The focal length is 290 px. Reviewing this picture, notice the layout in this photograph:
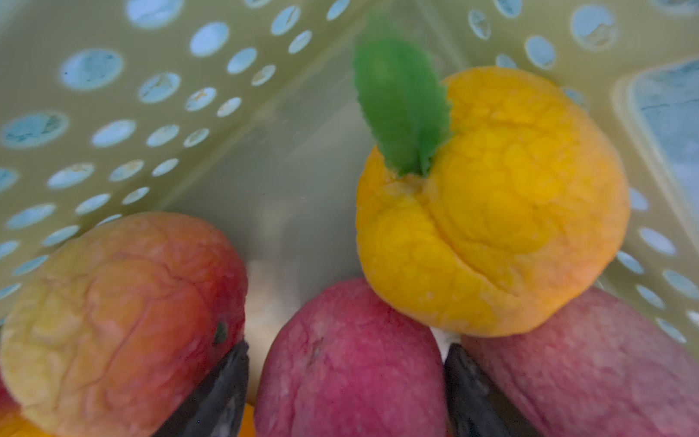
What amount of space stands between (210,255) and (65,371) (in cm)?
4.0

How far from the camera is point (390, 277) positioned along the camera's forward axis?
0.068 meters

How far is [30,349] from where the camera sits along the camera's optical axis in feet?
0.233

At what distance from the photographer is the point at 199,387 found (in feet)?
0.247

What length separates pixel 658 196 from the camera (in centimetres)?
7.7

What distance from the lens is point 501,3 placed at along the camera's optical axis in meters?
0.074

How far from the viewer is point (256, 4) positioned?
61 mm

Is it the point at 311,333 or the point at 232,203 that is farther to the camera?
the point at 232,203

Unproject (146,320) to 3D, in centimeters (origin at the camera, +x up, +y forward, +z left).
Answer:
(-2.5, 7.6, 5.3)

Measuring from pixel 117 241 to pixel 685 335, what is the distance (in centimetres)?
18.4

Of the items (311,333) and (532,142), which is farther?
(311,333)

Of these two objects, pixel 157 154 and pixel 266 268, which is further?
pixel 266 268

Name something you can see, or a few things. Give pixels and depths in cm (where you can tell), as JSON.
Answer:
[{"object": "green leaf", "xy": [404, 105]}, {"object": "red peach", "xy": [350, 377], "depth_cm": 7.4}]

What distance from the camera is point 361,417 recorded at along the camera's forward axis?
0.070 meters

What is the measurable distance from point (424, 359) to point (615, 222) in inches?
2.06

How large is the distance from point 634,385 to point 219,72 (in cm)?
11.9

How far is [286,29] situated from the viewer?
0.250 ft

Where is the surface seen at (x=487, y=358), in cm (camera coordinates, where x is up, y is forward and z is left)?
(-3.6, 8.5, -3.8)
